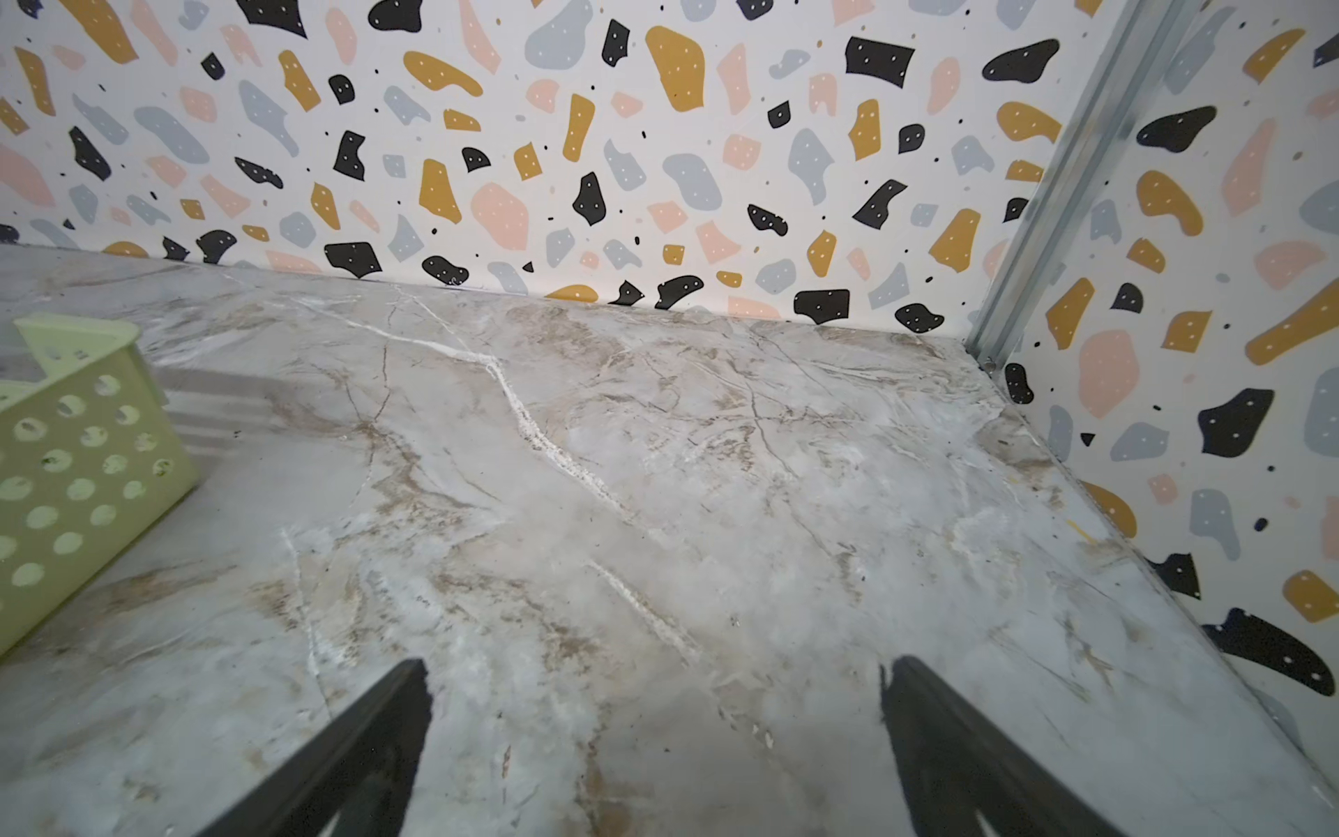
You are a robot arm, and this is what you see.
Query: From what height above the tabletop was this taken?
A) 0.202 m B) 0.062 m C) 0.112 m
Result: A)
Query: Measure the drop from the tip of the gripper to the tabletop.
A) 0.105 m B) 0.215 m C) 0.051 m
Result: A)
